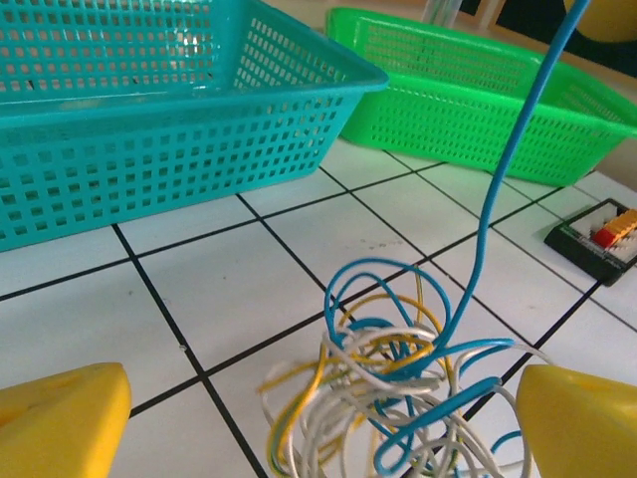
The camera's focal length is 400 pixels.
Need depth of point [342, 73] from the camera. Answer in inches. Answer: 13.8
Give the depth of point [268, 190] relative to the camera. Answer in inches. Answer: 13.7
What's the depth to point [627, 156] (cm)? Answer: 55.9
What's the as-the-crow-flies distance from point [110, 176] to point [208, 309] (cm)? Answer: 10.0
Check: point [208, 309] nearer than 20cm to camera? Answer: nope
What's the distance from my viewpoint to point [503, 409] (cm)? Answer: 23.2
